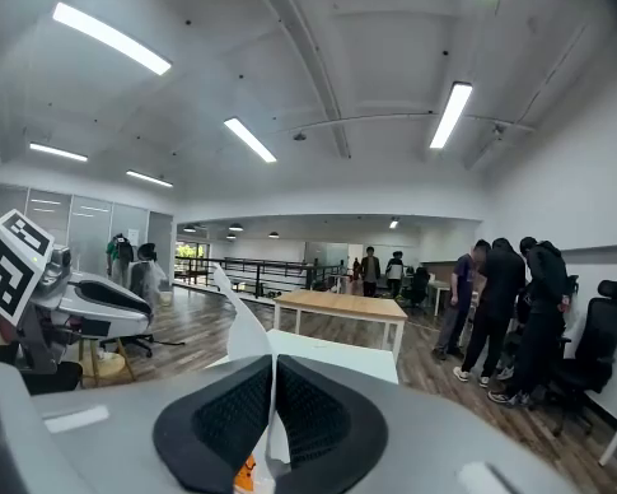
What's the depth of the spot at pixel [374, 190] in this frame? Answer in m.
approx. 3.375 meters

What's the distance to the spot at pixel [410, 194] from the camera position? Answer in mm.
approx. 3176 millimeters

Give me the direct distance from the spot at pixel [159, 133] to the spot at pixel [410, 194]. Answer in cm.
approx. 472.4 centimeters

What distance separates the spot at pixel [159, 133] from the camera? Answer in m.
approx. 2.735 meters

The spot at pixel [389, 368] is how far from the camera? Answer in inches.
approx. 23.4 inches

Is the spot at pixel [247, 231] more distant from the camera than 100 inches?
yes

